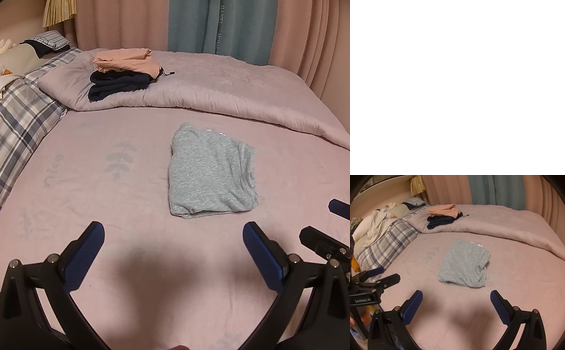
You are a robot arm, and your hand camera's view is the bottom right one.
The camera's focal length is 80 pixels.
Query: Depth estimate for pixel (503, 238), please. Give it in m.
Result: I'd estimate 0.468 m.
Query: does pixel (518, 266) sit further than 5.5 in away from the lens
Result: Yep
